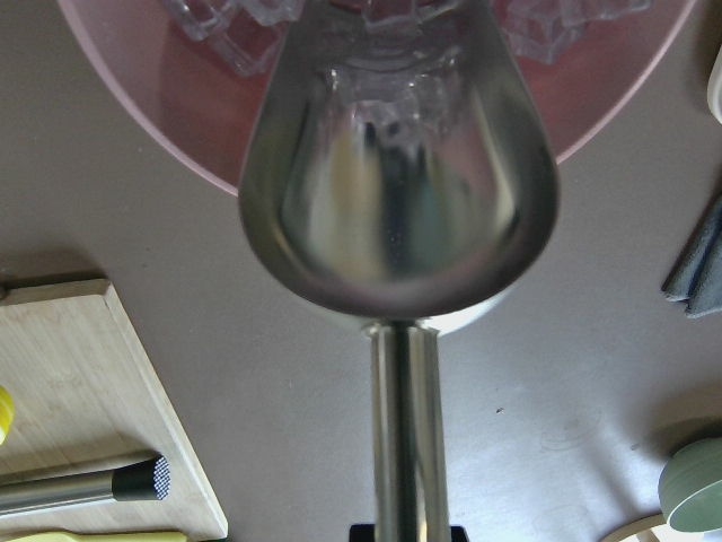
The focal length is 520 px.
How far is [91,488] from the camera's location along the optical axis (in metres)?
0.401

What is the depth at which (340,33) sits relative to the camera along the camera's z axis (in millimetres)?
150

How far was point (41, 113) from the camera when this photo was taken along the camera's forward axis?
258 mm

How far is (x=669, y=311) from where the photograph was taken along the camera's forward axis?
16.46 inches

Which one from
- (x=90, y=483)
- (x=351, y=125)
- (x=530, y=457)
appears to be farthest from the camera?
(x=530, y=457)

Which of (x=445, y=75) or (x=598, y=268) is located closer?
(x=445, y=75)

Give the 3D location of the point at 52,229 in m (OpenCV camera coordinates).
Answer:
(-0.178, -0.023, 0.300)

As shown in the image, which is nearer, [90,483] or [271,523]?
[90,483]

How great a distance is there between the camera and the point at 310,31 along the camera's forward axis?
0.153 metres

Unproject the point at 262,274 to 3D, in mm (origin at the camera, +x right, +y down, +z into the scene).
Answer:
(-65, 4, 340)

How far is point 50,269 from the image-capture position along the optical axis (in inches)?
12.45

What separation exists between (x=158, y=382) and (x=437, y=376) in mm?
327

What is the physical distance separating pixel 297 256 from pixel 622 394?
45.9 centimetres

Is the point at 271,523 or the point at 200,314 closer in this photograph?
the point at 200,314

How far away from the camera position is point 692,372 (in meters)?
0.476

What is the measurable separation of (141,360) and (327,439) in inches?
7.27

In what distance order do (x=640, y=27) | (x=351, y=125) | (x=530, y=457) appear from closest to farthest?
(x=351, y=125)
(x=640, y=27)
(x=530, y=457)

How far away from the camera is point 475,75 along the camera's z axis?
140 millimetres

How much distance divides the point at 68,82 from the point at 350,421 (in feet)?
1.077

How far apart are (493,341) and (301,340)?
0.496 ft

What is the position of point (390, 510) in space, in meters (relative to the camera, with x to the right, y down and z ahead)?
(0.005, 0.044, 0.094)

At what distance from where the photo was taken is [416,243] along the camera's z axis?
0.118 m

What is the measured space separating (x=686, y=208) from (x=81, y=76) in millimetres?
372
